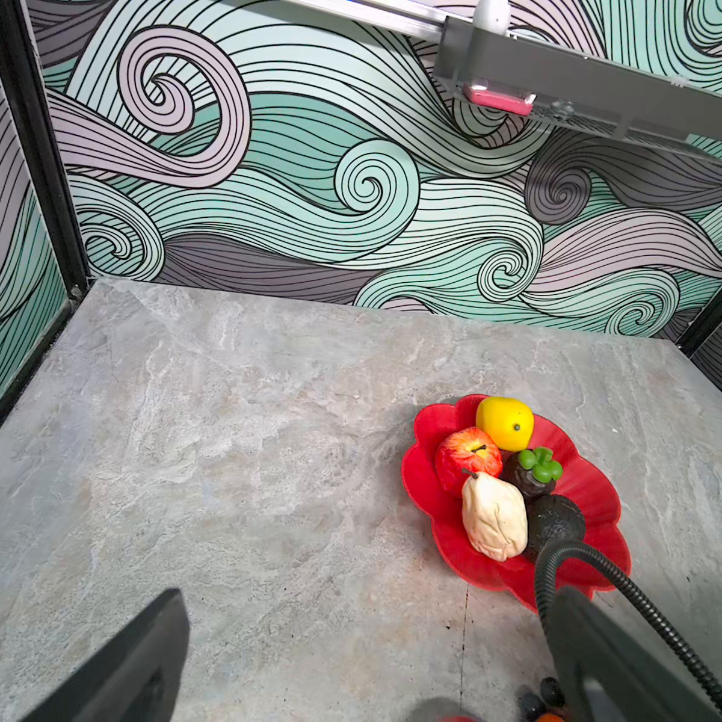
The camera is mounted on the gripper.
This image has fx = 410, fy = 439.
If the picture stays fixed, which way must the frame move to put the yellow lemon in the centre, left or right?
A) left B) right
B
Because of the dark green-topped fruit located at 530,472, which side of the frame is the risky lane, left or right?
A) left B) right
B
